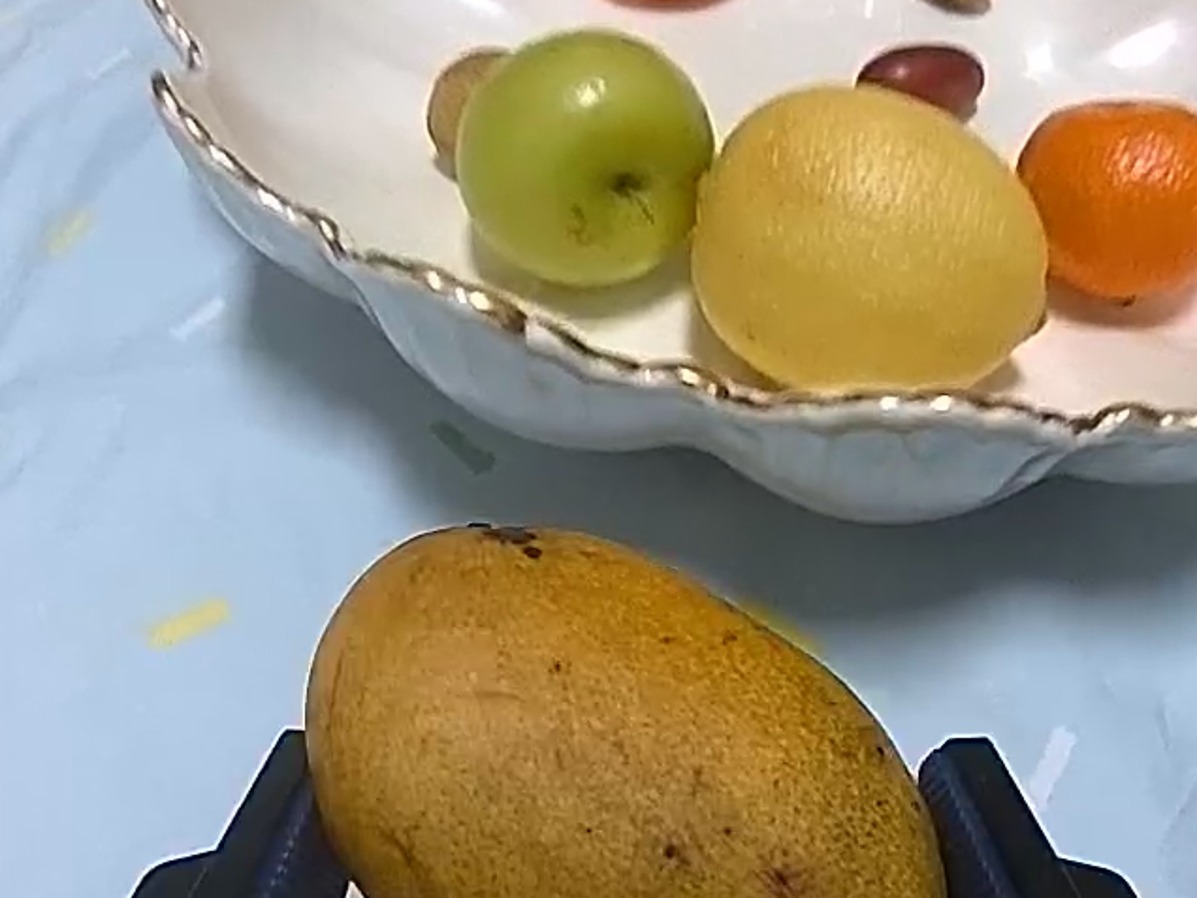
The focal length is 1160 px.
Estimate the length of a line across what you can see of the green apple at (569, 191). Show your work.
True span ≈ 4.7 cm
Edge pixels: (545, 278), (615, 32)
Span in pixels = √((615 − 545)² + (278 − 32)²) = 256 px
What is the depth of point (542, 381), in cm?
14.7
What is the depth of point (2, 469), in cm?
20.0
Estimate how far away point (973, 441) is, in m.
0.131
